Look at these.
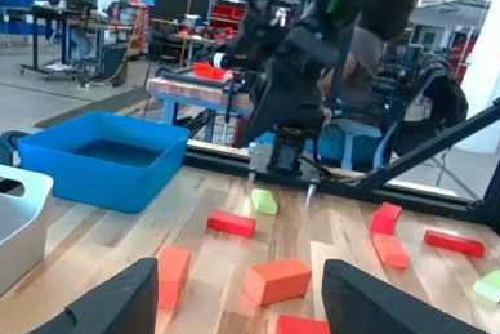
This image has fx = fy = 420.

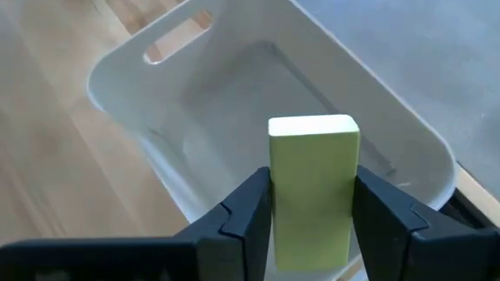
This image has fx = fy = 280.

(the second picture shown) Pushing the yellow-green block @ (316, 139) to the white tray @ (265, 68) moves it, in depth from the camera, farther
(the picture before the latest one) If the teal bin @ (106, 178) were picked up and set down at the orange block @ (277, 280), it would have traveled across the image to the right.
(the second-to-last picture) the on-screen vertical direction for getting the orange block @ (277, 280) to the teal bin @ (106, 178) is up
